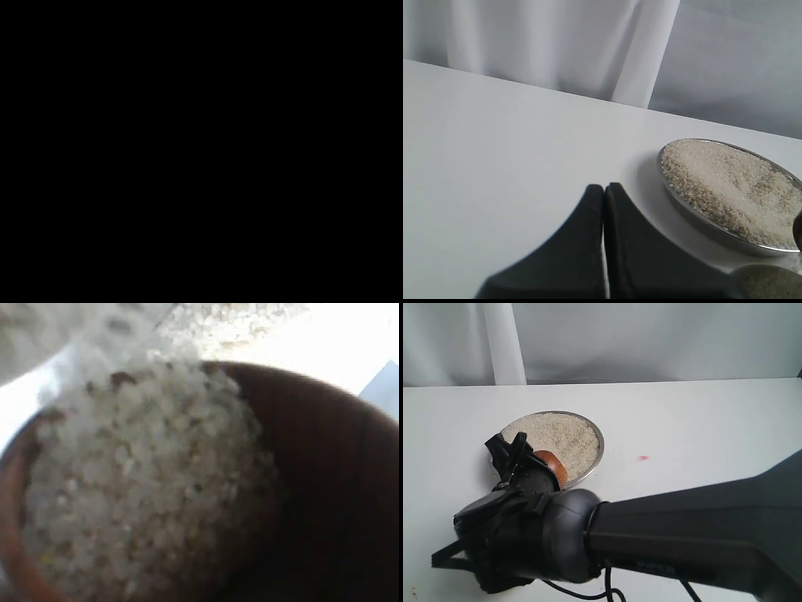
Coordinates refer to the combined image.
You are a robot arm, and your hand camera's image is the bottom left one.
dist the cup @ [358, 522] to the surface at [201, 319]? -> roughly 8.8 cm
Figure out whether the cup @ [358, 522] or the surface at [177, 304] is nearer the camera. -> the cup @ [358, 522]
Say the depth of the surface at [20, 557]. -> roughly 6.7 cm
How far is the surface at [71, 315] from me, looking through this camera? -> roughly 10.6 cm
